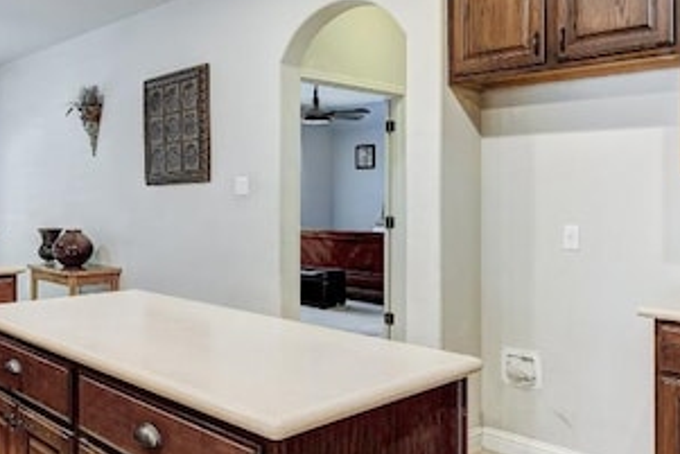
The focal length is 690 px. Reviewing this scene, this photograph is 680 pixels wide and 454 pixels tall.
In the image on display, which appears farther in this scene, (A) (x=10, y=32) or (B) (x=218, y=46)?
(A) (x=10, y=32)

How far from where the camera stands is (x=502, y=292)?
3.59 metres

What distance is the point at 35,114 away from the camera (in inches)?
247

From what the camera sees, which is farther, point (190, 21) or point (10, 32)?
point (10, 32)

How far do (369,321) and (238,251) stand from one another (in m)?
3.37

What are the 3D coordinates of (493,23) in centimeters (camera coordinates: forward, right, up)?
(317, 68, 92)

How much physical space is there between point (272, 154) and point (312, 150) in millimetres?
7543

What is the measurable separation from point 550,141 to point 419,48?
0.76 metres

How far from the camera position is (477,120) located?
140 inches

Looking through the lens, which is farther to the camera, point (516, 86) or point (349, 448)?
point (516, 86)

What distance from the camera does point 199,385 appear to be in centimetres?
141

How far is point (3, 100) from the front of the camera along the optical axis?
6.75 meters

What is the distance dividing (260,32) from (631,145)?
218 centimetres

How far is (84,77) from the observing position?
5.61 m

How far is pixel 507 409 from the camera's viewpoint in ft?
11.8

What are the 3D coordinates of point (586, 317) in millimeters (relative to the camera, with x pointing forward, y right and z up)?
(3341, 1112, -410)

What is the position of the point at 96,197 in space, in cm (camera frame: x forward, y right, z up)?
(551, -203, 25)

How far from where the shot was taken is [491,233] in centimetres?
362

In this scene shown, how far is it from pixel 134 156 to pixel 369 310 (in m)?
3.93

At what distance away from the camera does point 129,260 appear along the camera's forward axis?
5.17m

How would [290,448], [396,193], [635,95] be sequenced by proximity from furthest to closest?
[396,193] > [635,95] > [290,448]

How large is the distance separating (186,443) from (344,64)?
149 inches

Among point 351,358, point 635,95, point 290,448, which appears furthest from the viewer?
point 635,95
